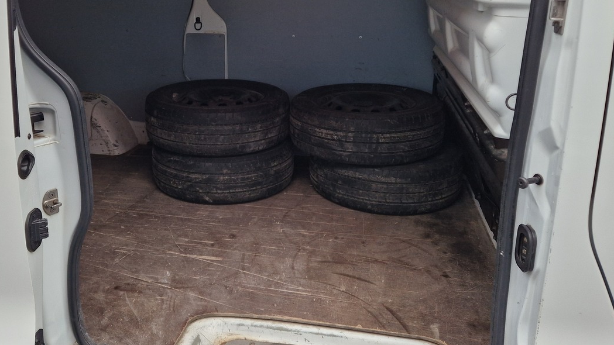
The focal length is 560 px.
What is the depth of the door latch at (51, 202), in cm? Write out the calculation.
Endpoints: (52, 189), (51, 215)
Actual size ≈ 6.0 cm
Apparent size = √((52 − 51)² + (215 − 189)²) = 26 px
Distance from the camera = focal length × actual size / apparent size = 560 × 6.0 / 26 = 129.2 cm
